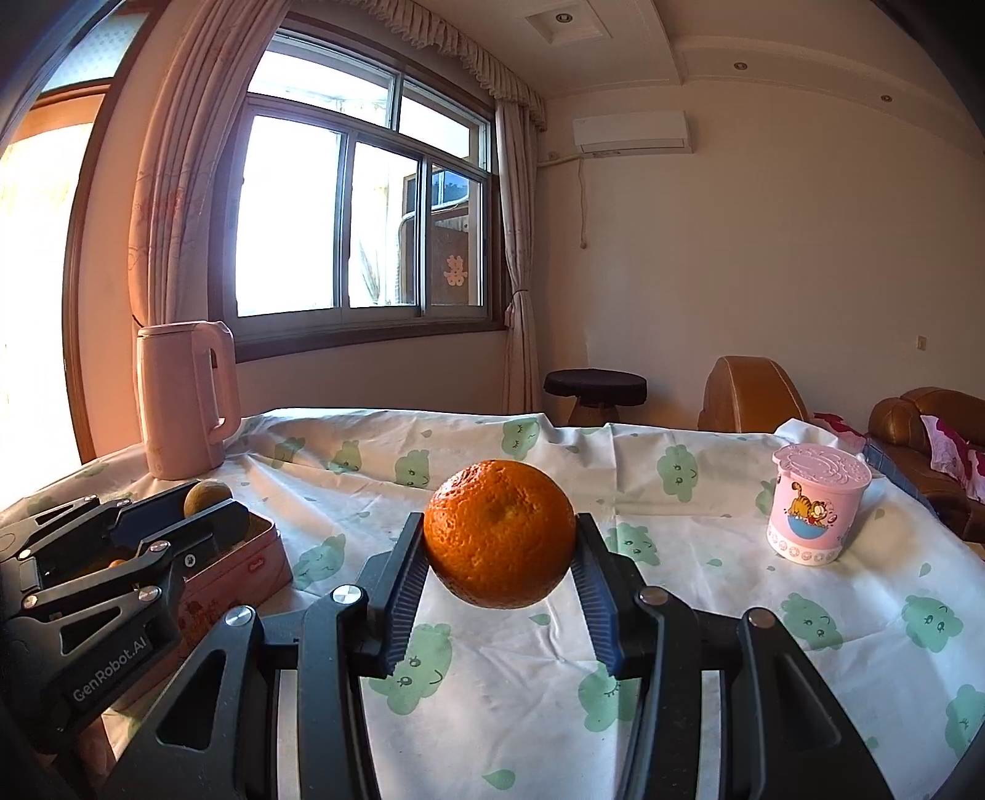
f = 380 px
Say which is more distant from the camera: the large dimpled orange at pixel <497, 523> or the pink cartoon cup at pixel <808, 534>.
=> The pink cartoon cup.
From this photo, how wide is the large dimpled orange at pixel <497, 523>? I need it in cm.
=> 4.3 centimetres.
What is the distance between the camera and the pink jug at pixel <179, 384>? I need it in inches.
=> 14.7 inches.
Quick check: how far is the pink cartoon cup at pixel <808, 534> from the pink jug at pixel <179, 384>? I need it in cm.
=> 71.3 centimetres.
